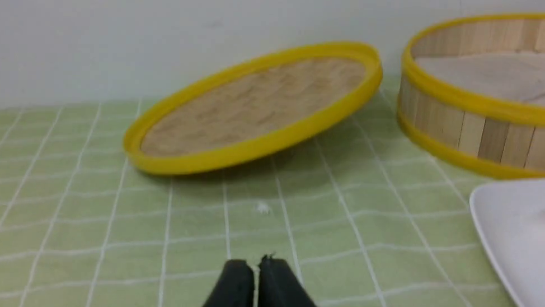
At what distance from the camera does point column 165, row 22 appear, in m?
0.586 m.
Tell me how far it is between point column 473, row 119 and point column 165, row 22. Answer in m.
0.352 m.
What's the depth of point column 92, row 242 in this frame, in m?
0.387 m.
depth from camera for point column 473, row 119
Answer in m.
0.428 m.
